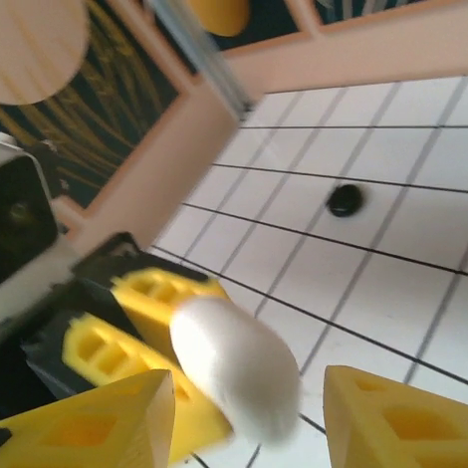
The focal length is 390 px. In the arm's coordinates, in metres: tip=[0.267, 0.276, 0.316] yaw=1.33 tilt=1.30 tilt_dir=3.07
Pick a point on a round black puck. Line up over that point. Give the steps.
Round black puck: at (345, 201)
Going straight down, the gripper lands at: (275, 407)
Gap right in the picture ≈ -0.011 m (measured parallel to the ground, though from here the point appears right of the landing spot)
Gap up in the picture ≈ 0.358 m
Picture right, in the arm's axes = (cos(yaw), sin(yaw)) = (cos(1.33), sin(1.33)) = (0.238, 0.971)
Picture up, in the arm's axes = (-sin(yaw), cos(yaw)) = (-0.971, 0.238)
Move = gap right * picture right + gap up * picture up = -0.011 * (0.238, 0.971) + 0.358 * (-0.971, 0.238) = (-0.350, 0.075) m
New position = tip + move = (0.267, 0.276) + (-0.350, 0.075) = (-0.083, 0.351) m
Distance to move = sqrt((-0.350)^2 + 0.075^2) = 0.358 m
Lined up before moving (within 0.02 m)? 0.358 >= 0.02, so no
